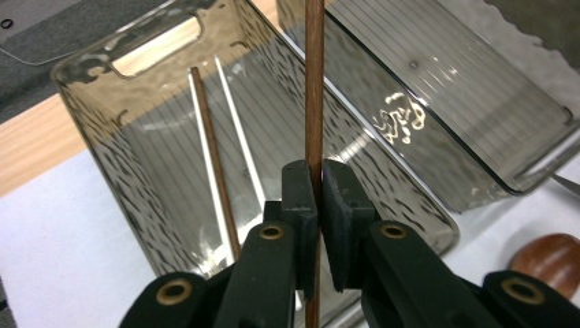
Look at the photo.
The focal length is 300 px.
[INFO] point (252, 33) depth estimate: 26.9 centimetres
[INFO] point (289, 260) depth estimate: 6.0 centimetres
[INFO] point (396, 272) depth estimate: 5.7 centimetres
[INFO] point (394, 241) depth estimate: 6.7 centimetres
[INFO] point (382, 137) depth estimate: 26.5 centimetres
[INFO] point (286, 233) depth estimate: 6.9 centimetres
